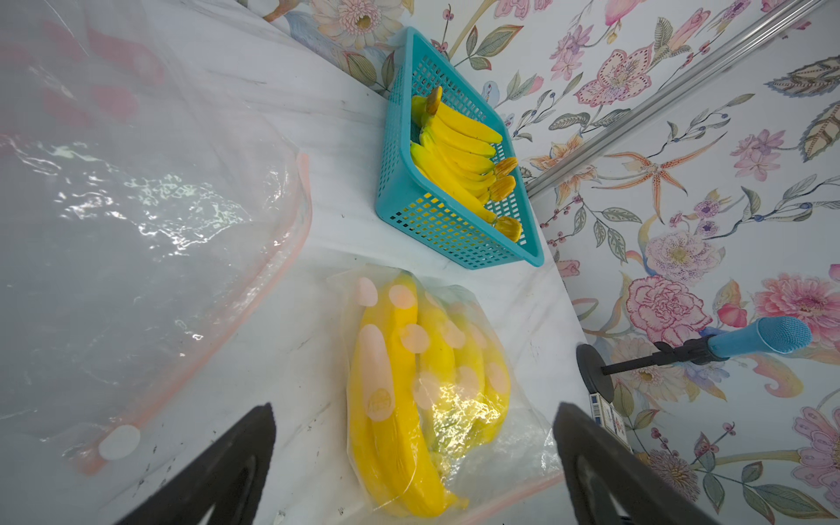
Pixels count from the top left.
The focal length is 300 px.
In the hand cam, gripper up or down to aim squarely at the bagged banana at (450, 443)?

Nudge it down.

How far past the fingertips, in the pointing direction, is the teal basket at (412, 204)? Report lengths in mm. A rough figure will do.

Estimated 264 mm.

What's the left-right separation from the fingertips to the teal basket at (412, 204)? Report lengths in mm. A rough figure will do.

Maybe 4 mm to the left.

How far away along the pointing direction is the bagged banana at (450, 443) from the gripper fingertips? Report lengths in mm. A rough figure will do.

74 mm.

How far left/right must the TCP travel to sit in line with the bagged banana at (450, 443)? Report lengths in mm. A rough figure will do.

Approximately 26 mm to the right.

